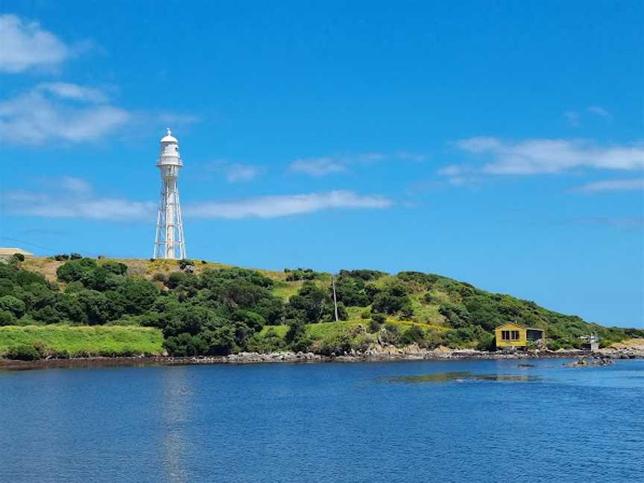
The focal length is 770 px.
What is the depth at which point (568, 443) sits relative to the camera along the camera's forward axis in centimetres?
4544

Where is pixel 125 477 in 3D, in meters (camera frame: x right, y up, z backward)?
(-9.63, -11.56, -37.88)

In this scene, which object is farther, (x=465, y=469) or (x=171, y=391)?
(x=171, y=391)

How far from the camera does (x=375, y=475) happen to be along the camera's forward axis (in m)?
38.2

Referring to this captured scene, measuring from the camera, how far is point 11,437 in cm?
4809

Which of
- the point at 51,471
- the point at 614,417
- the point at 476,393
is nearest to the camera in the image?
the point at 51,471

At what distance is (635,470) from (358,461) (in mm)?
13902

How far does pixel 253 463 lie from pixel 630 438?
23187 millimetres

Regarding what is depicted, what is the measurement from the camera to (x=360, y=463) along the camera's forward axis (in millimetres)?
40844

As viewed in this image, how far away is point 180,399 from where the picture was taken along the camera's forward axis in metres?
67.1

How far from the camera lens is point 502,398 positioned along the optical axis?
66.4 m

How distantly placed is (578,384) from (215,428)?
1653 inches

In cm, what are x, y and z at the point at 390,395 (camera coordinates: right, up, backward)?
(602, -1359, -6825)

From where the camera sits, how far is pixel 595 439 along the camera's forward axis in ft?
153

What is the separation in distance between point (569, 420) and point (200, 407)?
93.5 feet

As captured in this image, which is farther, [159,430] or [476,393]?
[476,393]

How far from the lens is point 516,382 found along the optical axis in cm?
7931

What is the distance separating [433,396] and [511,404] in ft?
24.8

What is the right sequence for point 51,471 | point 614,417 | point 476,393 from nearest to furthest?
point 51,471
point 614,417
point 476,393

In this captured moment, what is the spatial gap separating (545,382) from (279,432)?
38.8 metres

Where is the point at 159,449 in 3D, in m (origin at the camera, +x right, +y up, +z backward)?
(-9.34, -12.00, -44.50)

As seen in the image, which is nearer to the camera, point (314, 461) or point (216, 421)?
point (314, 461)

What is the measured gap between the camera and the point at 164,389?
74688 millimetres
